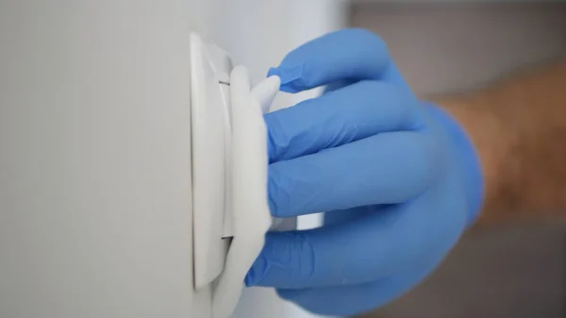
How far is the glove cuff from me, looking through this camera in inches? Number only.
11.1
